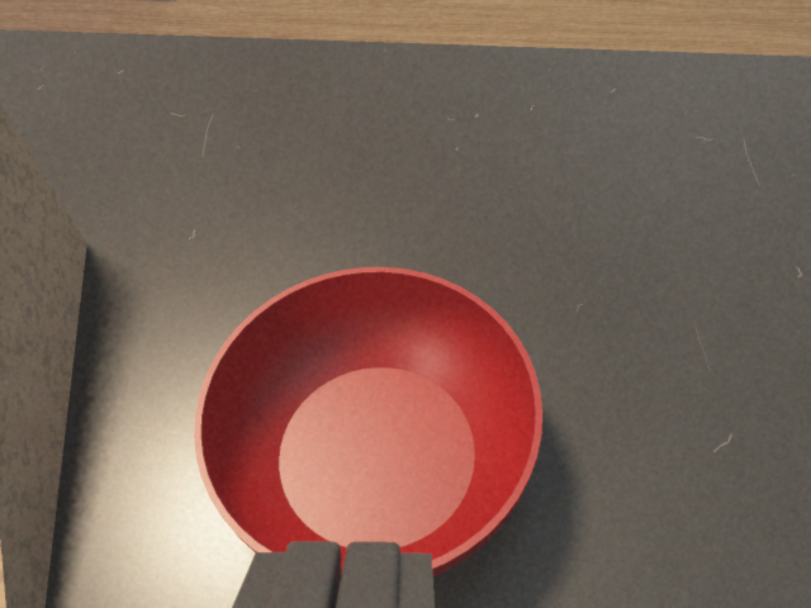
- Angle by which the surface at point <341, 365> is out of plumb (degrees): 49
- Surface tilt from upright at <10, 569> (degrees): 0
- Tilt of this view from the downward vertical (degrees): 35
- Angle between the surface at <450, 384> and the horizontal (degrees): 41
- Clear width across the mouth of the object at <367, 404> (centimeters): 9
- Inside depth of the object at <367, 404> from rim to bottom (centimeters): 3
